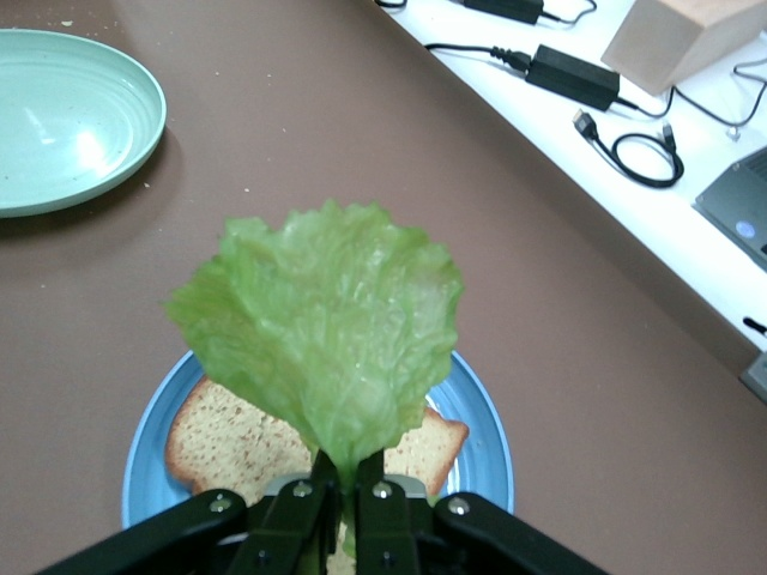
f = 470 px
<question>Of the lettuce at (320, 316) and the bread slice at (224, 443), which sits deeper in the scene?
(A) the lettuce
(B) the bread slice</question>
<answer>B</answer>
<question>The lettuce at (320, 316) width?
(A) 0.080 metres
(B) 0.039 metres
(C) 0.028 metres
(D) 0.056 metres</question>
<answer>A</answer>
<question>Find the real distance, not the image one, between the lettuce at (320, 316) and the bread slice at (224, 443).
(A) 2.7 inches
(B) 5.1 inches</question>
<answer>B</answer>
